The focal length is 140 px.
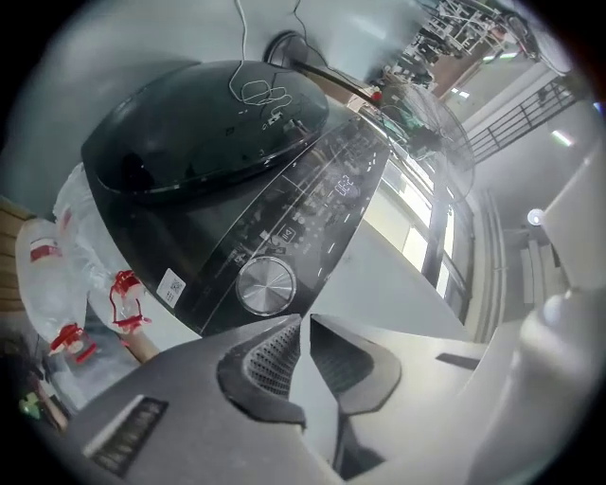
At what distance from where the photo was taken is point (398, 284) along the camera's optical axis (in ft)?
3.592

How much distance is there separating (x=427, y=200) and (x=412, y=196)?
0.481 metres

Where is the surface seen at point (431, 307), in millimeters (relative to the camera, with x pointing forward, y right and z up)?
(1155, 1367, -664)

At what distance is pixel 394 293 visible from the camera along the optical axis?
1.069 metres

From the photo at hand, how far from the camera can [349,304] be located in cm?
95.8

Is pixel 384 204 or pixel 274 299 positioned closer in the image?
pixel 274 299

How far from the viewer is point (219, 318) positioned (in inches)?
5.29

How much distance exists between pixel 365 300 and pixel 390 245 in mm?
530

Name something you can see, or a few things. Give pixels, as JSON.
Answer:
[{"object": "washing machine", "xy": [209, 133]}]

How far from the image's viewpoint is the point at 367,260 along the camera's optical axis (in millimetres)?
1065

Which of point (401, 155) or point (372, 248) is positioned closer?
point (372, 248)

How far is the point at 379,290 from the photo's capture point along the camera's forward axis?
3.404 ft

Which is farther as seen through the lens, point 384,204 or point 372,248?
point 384,204

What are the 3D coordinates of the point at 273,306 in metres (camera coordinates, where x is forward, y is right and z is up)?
(0.144, -0.033, -0.065)

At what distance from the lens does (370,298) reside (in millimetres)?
1005

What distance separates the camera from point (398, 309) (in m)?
1.047

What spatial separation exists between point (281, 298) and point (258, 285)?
0.095ft

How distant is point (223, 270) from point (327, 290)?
34.69 inches
